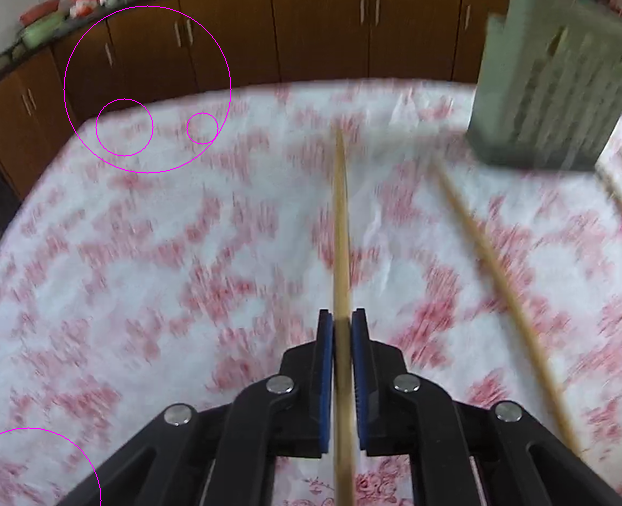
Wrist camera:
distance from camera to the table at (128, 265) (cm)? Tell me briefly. 18.7cm or so.
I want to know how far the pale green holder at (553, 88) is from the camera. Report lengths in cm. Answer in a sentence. It's about 15.8cm away.
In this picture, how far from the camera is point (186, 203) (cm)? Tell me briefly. Maybe 21.8cm.
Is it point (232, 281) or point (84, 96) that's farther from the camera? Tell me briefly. point (84, 96)
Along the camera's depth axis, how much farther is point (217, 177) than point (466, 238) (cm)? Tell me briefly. Close to 5.3cm.
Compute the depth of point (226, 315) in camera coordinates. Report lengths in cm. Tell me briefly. Around 16.2cm.
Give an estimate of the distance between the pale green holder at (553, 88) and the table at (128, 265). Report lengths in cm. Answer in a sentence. I get 30.4cm.
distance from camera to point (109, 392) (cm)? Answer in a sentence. It's roughly 13.6cm from the lens.
